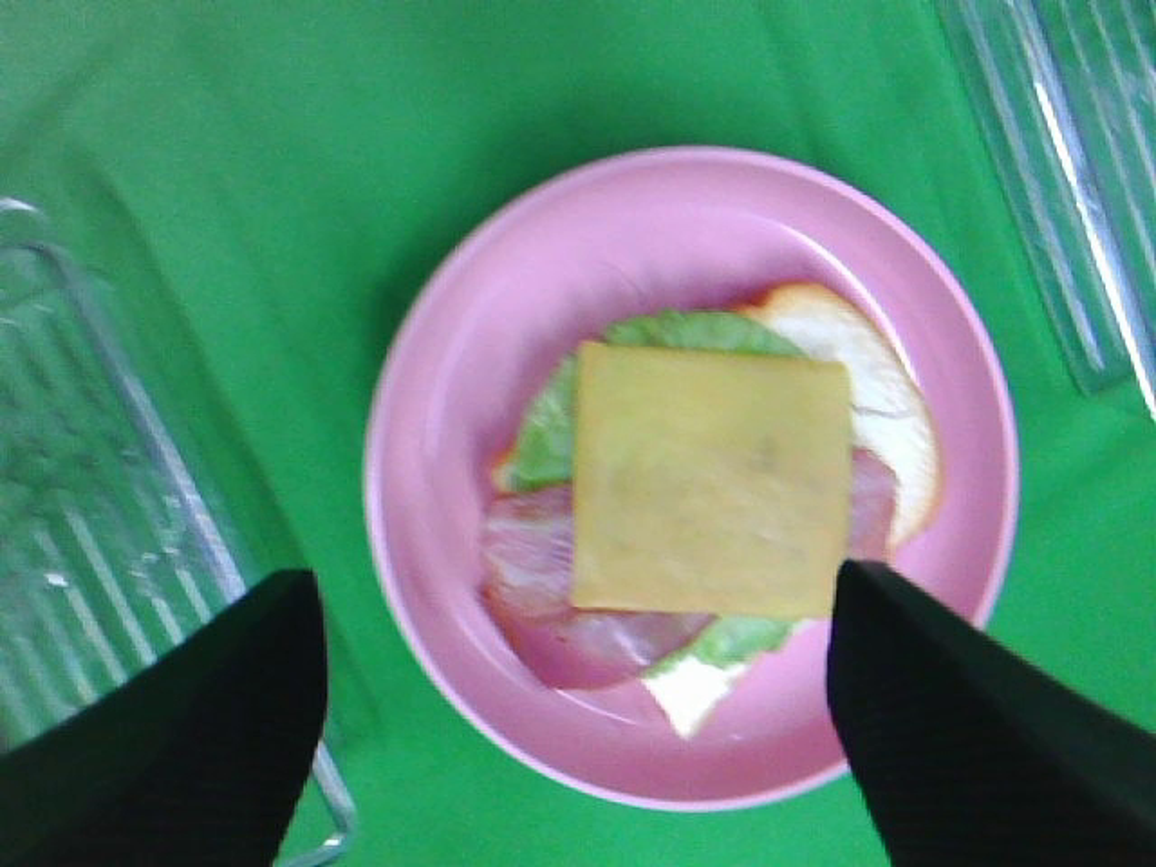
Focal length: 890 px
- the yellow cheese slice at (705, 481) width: 9cm
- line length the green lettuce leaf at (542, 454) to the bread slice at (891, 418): 12cm
